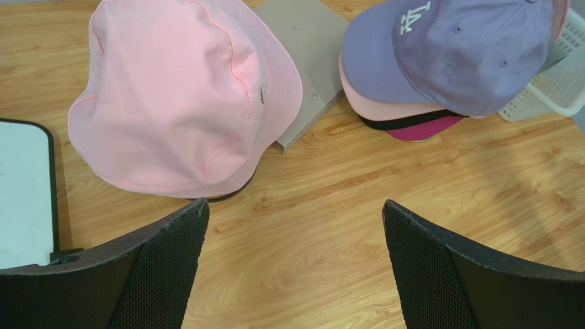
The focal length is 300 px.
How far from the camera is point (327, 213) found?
44.8 cm

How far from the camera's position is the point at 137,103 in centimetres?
20.7

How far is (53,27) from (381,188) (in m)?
0.58

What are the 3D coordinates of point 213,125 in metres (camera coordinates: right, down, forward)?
(-0.066, -0.033, 0.236)

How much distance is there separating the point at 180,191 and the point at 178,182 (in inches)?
0.63

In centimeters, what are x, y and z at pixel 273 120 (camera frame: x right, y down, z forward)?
(-2.8, -5.6, 36.1)

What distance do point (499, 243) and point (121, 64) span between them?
1.884 ft

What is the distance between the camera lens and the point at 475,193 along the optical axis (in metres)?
0.51

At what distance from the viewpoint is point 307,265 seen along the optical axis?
416mm

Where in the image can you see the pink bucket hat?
(177,103)

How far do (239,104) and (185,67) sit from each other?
0.05 meters

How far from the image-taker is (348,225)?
1.468 ft

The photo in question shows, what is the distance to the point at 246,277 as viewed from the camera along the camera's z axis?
394 millimetres

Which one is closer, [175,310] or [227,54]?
[175,310]

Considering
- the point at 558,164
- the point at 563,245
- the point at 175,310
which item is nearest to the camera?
the point at 175,310

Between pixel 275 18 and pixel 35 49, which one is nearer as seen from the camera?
pixel 35 49

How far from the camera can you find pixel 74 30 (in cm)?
47.2

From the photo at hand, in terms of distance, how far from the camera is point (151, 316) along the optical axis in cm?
9.1
